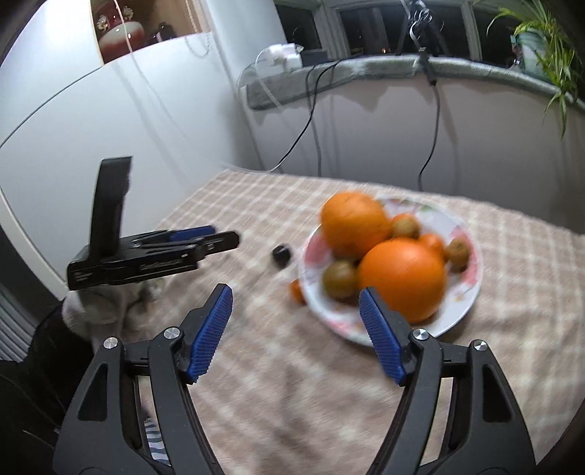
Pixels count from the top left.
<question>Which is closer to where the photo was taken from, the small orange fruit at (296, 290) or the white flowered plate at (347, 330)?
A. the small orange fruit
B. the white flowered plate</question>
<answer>B</answer>
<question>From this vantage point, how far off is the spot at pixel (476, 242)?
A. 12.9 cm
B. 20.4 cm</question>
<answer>B</answer>
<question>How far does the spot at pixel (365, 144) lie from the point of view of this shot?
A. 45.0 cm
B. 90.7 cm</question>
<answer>A</answer>
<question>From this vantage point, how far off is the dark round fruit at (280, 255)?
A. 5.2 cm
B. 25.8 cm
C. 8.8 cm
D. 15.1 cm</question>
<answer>B</answer>
